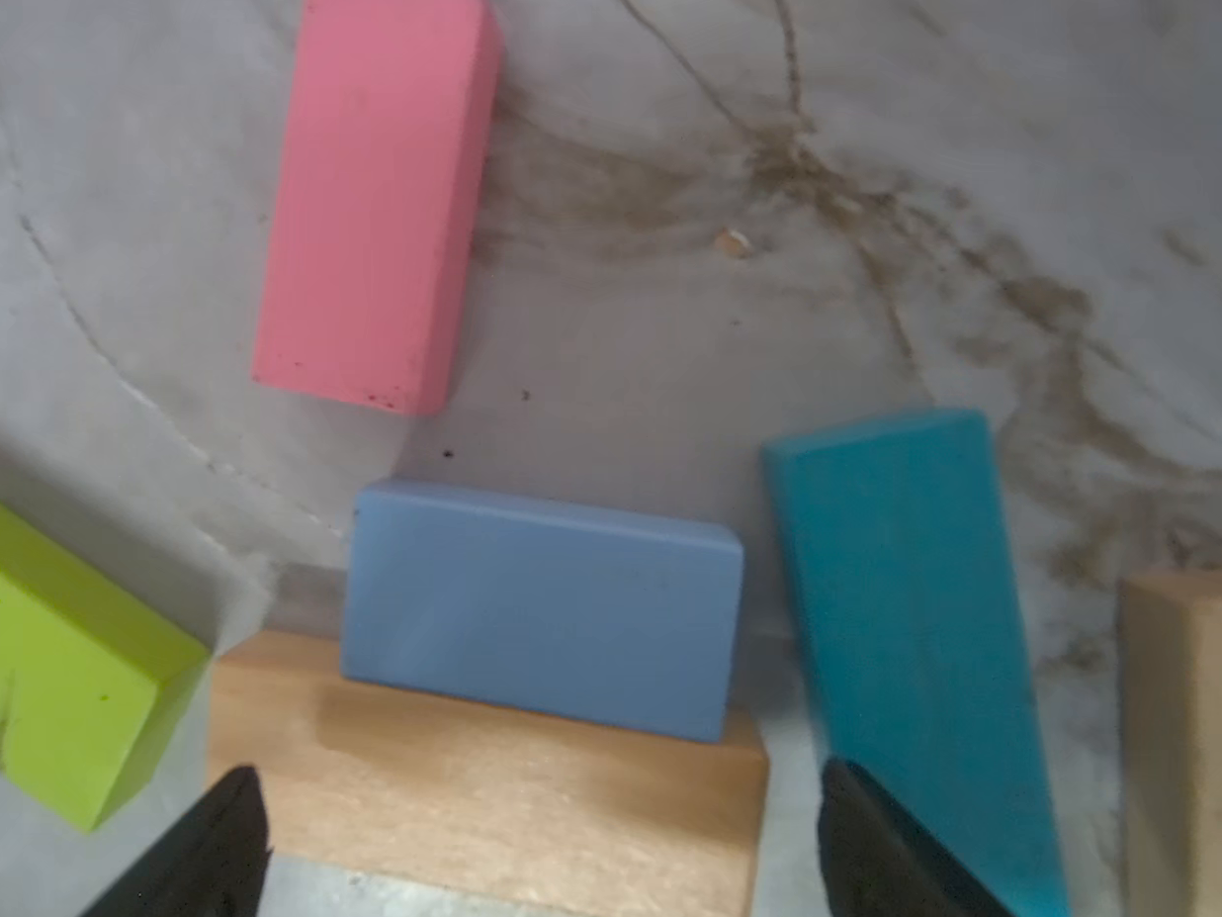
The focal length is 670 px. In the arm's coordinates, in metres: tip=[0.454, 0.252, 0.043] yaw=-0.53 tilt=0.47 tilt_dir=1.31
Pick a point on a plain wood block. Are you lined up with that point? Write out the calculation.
Plain wood block: pixel (483, 809)
Going straight down, the gripper lands at: (557, 773)
Gap right in the picture ≈ -0.012 m
Gap up in the picture ≈ -0.006 m
Picture right, in the arm's axes = (cos(yaw), sin(yaw)) = (cos(-0.53), sin(-0.53)) = (0.863, -0.506)
Picture up, in the arm's axes = (-sin(yaw), cos(yaw)) = (0.506, 0.863)
Move = gap right × picture right + gap up × picture up = -0.012 × (0.863, -0.506) + (-0.006) × (0.506, 0.863) = (-0.013, 0.001) m
Target = tip + move = (0.454, 0.252) + (-0.013, 0.001) = (0.441, 0.253) m
Length of the move = √((-0.013)² + 0.001²) = 0.013 m
Lined up (within 0.02 m)? 0.013 < 0.02, so yes
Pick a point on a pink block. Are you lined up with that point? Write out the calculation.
Pink block: pixel (379, 190)
Going straight down, the gripper lands at: (557, 773)
Gap right in the picture ≈ -0.027 m
Gap up in the picture ≈ 0.083 m
Picture right, in the arm's axes = (cos(yaw), sin(yaw)) = (cos(-0.53), sin(-0.53)) = (0.863, -0.506)
Picture up, in the arm's axes = (-sin(yaw), cos(yaw)) = (0.506, 0.863)
Move = gap right × picture right + gap up × picture up = -0.027 × (0.863, -0.506) + 0.083 × (0.506, 0.863) = (0.019, 0.085) m
Target = tip + move = (0.454, 0.252) + (0.019, 0.085) = (0.473, 0.337) m
Length of the move = √(0.019² + 0.085²) = 0.087 m
Lined up (within 0.02 m)? 0.087 ≥ 0.02, so no
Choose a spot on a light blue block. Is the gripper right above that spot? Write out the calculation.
Light blue block: pixel (541, 608)
Going straight down, the gripper lands at: (557, 773)
Gap right in the picture ≈ -0.002 m
Gap up in the picture ≈ 0.024 m
Picture right, in the arm's axes = (cos(yaw), sin(yaw)) = (cos(-0.53), sin(-0.53)) = (0.863, -0.506)
Picture up, in the arm's axes = (-sin(yaw), cos(yaw)) = (0.506, 0.863)
Move = gap right × picture right + gap up × picture up = -0.002 × (0.863, -0.506) + 0.024 × (0.506, 0.863) = (0.010, 0.022) m
Target = tip + move = (0.454, 0.252) + (0.010, 0.022) = (0.464, 0.274) m
Length of the move = √(0.010² + 0.022²) = 0.024 m
Lined up (within 0.02 m)? 0.024 ≥ 0.02, so no
